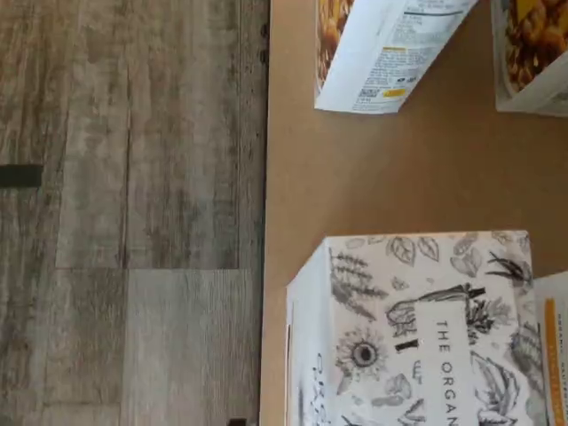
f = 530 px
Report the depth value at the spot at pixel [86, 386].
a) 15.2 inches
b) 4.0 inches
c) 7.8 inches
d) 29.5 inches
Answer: a)
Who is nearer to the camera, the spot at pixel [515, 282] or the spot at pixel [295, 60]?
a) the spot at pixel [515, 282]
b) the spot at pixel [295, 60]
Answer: a)
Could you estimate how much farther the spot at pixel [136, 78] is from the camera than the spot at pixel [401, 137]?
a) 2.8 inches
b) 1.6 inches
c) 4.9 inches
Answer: a)
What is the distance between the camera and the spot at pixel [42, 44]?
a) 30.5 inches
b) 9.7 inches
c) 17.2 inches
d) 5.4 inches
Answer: c)
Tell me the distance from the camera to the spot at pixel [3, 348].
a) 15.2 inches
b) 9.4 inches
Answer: a)
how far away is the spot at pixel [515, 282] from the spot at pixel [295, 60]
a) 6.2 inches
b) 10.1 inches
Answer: b)
